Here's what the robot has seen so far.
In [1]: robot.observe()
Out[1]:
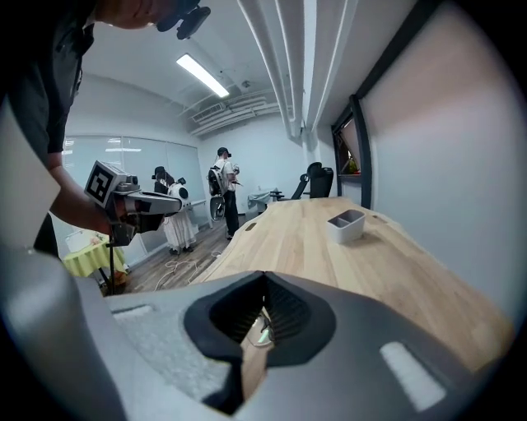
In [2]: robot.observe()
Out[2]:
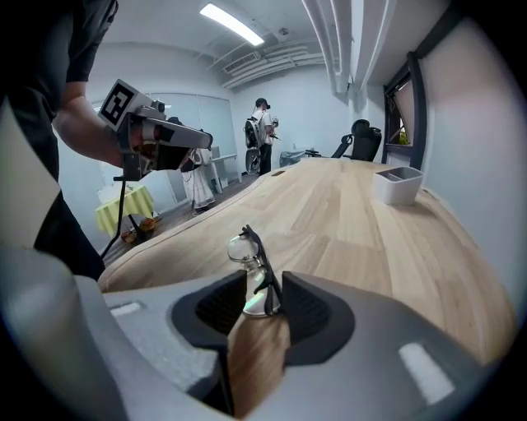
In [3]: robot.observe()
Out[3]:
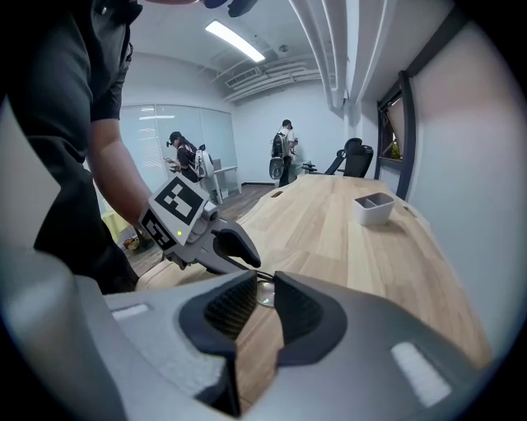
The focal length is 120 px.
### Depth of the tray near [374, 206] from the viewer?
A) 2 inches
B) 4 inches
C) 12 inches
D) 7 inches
C) 12 inches

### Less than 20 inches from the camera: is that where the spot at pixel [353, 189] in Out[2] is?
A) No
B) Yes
B) Yes

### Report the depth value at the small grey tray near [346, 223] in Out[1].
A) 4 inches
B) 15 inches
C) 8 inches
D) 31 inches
B) 15 inches

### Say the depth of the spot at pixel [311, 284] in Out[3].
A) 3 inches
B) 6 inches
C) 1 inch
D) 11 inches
A) 3 inches

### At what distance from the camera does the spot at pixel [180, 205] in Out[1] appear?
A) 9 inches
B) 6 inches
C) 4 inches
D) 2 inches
A) 9 inches

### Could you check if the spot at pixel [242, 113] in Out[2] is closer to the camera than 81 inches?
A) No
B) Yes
A) No

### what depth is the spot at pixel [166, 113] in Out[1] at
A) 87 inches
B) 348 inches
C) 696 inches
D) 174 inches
A) 87 inches

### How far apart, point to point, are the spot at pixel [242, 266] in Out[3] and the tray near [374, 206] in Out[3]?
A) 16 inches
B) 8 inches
A) 16 inches

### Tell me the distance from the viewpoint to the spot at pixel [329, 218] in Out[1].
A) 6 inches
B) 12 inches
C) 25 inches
C) 25 inches

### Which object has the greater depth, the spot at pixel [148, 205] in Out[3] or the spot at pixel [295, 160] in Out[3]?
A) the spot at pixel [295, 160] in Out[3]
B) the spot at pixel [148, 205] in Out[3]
A) the spot at pixel [295, 160] in Out[3]

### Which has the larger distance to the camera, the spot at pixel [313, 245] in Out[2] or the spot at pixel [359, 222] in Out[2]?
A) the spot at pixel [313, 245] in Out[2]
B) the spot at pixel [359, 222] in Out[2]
B) the spot at pixel [359, 222] in Out[2]

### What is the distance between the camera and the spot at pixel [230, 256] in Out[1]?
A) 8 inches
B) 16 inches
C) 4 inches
B) 16 inches

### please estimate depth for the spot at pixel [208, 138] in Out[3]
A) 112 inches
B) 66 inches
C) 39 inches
A) 112 inches

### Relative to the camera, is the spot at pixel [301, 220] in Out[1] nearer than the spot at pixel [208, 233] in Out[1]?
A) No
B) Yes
B) Yes

